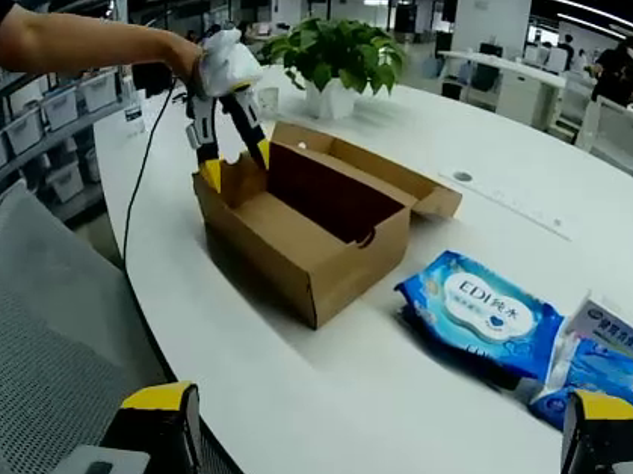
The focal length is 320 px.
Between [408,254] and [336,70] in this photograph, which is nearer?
[408,254]

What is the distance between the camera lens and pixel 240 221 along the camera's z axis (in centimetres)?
35.7

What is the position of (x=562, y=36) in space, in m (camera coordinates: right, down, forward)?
(4.436, -3.991, 3.850)

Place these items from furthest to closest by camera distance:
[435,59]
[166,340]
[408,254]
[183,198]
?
1. [435,59]
2. [183,198]
3. [408,254]
4. [166,340]

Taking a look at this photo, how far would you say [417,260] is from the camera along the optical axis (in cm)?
41.4

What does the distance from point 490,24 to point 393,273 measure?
5850 mm

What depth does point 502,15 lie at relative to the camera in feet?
12.446

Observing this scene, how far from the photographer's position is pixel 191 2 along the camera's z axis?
4.820 m

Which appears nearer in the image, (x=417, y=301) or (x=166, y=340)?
(x=417, y=301)

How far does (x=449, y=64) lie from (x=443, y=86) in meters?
0.903

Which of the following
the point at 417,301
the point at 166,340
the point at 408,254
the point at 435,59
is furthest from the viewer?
the point at 435,59

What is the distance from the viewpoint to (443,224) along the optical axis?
0.473m

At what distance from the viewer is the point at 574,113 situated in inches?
80.01

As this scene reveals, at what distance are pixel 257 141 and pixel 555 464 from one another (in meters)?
0.525

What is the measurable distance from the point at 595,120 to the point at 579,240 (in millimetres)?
1785

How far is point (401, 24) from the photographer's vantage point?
16.334ft

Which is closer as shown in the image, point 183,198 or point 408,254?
point 408,254

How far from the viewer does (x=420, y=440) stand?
233mm

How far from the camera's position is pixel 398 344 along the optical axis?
31.7 cm

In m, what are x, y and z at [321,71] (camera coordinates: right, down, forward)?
(-0.004, -0.394, 0.694)

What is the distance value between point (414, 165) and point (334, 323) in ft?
1.378

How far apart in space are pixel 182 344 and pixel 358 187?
0.958 feet

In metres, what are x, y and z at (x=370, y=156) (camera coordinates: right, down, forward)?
(0.097, -0.149, 0.571)
